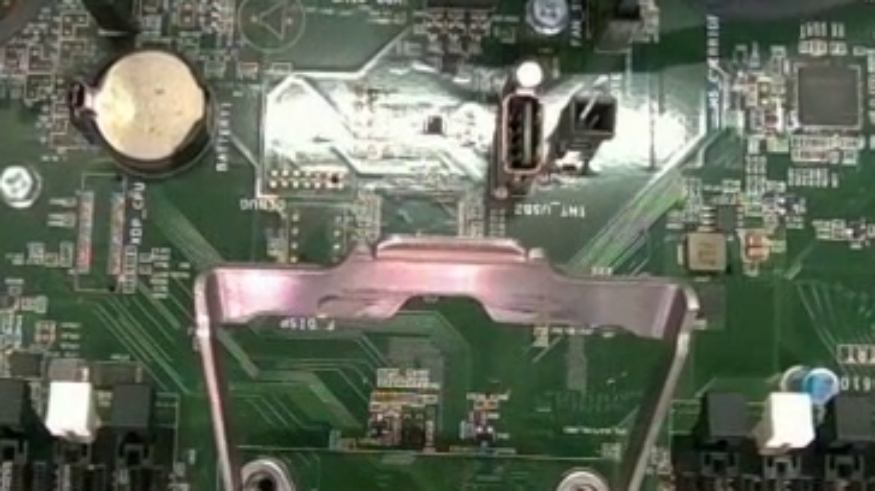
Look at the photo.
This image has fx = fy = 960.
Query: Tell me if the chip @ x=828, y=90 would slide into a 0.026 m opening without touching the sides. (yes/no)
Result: yes
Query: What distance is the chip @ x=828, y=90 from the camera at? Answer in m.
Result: 0.172
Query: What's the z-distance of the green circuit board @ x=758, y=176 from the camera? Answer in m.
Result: 0.172
